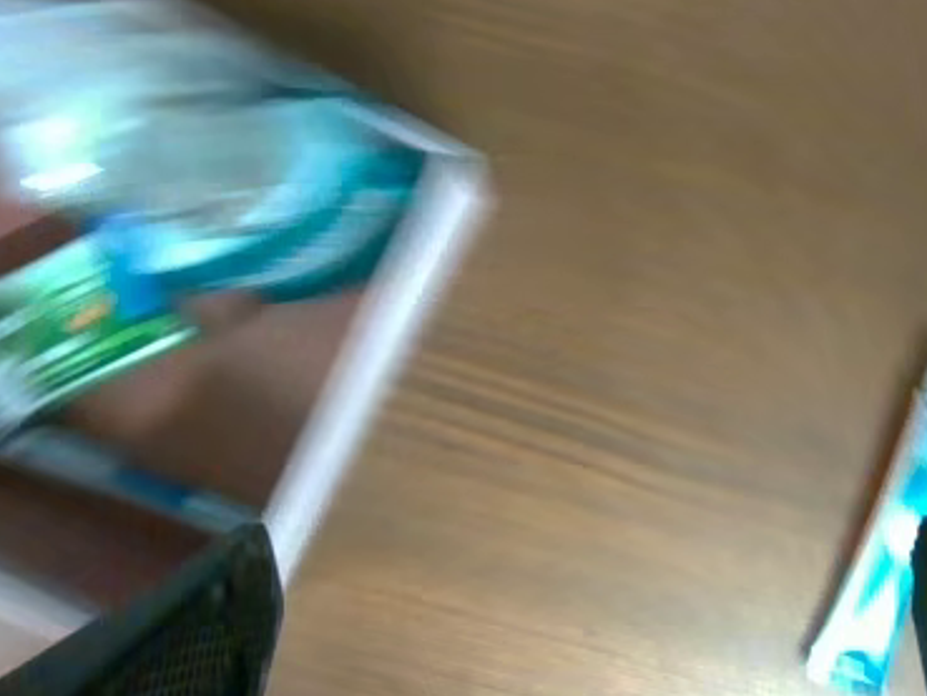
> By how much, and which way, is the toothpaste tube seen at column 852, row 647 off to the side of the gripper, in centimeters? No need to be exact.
Roughly 12 centimeters to the right for the toothpaste tube seen at column 852, row 647.
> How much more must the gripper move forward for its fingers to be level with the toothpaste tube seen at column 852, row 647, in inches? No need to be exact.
The toothpaste tube seen at column 852, row 647: 7 inches.
